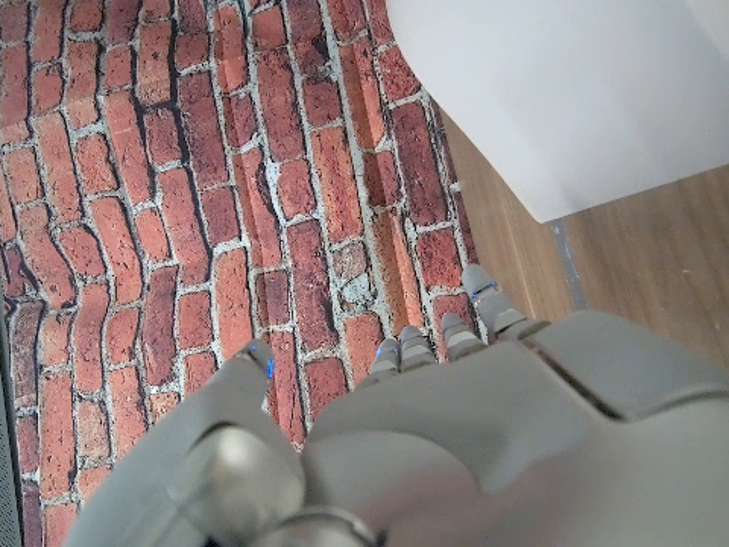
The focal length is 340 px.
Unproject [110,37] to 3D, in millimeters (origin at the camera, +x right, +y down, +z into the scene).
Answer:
(-470, -402, 647)

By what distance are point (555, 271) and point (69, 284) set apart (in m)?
0.780

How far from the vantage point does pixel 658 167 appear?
140 millimetres

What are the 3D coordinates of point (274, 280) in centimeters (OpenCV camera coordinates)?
(-14.6, 1.1, 55.2)

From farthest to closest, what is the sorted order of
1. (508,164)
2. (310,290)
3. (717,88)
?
1. (310,290)
2. (508,164)
3. (717,88)

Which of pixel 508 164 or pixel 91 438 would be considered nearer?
pixel 508 164

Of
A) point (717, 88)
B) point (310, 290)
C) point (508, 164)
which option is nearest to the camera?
point (717, 88)

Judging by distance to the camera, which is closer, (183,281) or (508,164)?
(508,164)

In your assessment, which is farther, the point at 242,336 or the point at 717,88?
the point at 242,336

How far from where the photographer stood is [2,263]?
25.16 inches

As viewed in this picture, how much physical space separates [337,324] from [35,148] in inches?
24.24

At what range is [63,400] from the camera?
581 mm

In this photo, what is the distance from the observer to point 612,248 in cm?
18.5

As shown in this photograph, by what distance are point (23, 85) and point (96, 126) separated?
17.8cm

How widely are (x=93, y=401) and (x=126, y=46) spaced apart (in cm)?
58.0

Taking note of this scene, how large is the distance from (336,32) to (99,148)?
450 mm

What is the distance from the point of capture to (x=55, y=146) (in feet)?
2.006

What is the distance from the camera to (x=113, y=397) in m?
0.561

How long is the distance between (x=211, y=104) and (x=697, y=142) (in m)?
0.641

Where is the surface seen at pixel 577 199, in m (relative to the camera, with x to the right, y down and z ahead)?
(0.129, -0.041, 0.202)

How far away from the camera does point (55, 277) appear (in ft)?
2.052

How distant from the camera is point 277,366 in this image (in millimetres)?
523

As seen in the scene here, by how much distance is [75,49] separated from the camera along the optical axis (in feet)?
2.103
